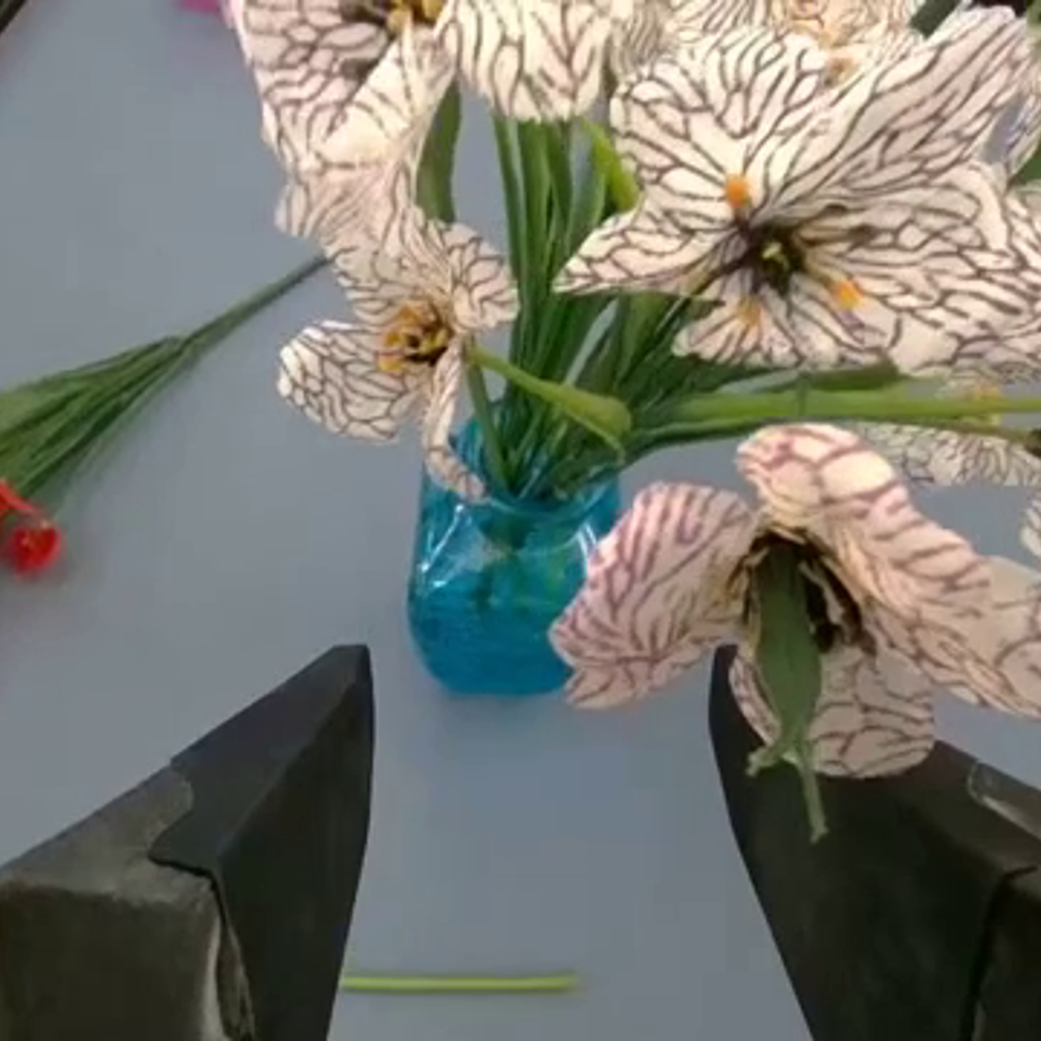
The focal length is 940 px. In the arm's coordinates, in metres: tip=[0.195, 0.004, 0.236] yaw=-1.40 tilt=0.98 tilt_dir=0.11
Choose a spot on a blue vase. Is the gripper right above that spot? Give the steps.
Blue vase: pixel (501, 550)
Spot straight below the gripper: (427, 1019)
Offset right in the image ≈ 0.015 m
Offset up in the image ≈ 0.115 m
Image right, in the arm's axes = (cos(yaw), sin(yaw)) = (cos(-1.40), sin(-1.40)) = (0.170, -0.985)
Image up, in the arm's axes = (-sin(yaw), cos(yaw)) = (0.985, 0.170)
Move = offset right * image right + offset up * image up = 0.015 * (0.170, -0.985) + 0.115 * (0.985, 0.170) = (0.116, 0.005) m
New position = tip + move = (0.195, 0.004) + (0.116, 0.005) = (0.311, 0.009) m
Length of the move = sqrt(0.116^2 + 0.005^2) = 0.116 m
Lined up (within 0.02 m)? 0.116 >= 0.02, so no
